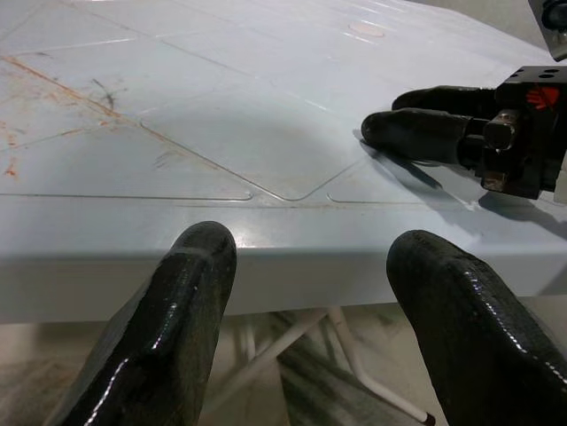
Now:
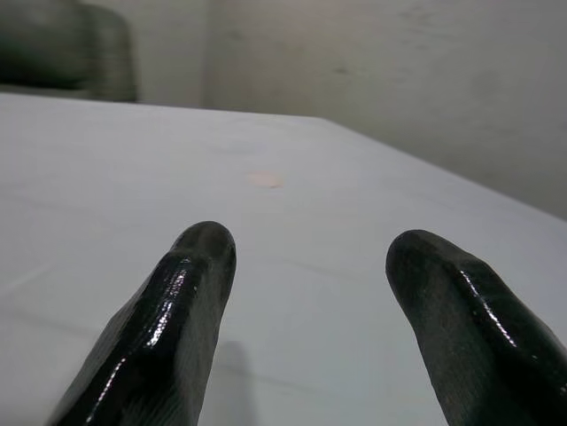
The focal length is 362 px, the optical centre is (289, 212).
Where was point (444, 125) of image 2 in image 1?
out of view
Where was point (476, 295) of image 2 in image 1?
on the gripper
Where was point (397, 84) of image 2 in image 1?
out of view
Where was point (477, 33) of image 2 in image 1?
out of view
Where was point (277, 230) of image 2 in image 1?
[360, 50]
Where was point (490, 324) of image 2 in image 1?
on the gripper
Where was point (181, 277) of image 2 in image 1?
on the gripper
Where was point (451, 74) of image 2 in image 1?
out of view
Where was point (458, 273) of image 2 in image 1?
on the gripper
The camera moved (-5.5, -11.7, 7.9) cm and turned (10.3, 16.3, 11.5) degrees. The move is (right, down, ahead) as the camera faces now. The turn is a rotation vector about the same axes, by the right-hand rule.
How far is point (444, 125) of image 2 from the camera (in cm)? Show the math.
Same point in image 1: out of view, so can't triangulate
Estimated depth ≈ 83.9 cm
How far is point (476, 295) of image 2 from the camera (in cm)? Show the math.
Same point in image 1: it moves with the camera, so can't triangulate
Estimated depth ≈ 6.7 cm
